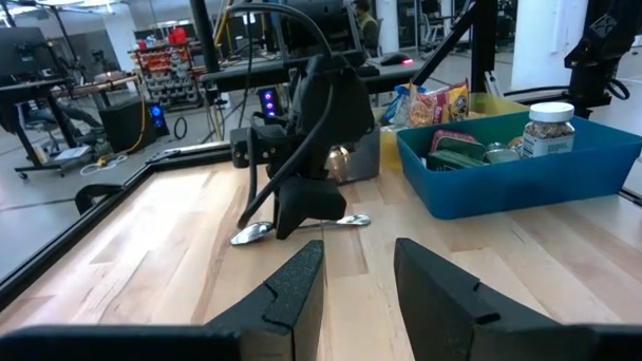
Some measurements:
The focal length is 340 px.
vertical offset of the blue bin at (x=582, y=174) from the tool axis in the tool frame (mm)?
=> Down by 59 mm
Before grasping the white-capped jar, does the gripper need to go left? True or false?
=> False
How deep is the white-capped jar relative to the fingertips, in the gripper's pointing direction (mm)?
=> 304 mm
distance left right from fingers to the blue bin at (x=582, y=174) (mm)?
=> Right by 285 mm
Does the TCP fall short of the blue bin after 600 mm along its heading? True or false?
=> False
